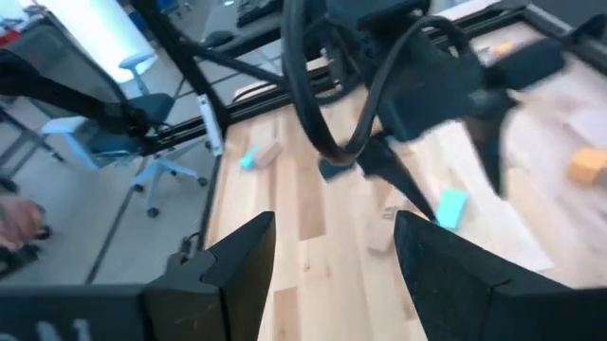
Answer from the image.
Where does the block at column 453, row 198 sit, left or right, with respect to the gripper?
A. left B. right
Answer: B. right
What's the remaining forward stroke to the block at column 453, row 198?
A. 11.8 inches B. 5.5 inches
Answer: A. 11.8 inches
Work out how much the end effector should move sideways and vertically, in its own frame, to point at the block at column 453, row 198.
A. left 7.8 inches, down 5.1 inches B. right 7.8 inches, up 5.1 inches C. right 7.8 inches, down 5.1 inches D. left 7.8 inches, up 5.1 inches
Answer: C. right 7.8 inches, down 5.1 inches
